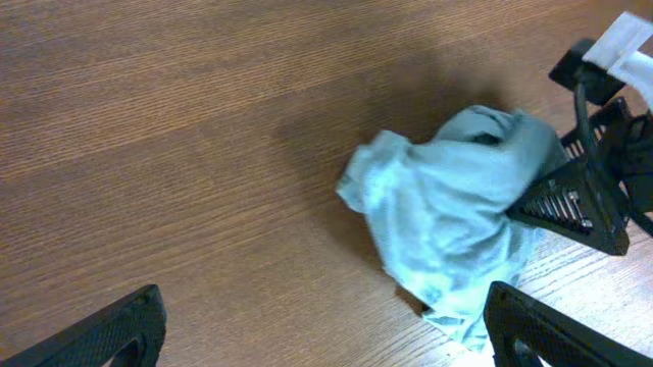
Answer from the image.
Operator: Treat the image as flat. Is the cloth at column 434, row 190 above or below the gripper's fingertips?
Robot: above
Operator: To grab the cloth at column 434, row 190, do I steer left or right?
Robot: right
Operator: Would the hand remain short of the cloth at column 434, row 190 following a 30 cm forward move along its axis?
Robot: no
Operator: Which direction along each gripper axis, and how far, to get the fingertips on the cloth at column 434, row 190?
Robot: right 8.0 cm, down 4.1 cm and forward 15.0 cm
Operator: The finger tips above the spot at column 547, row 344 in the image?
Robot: yes
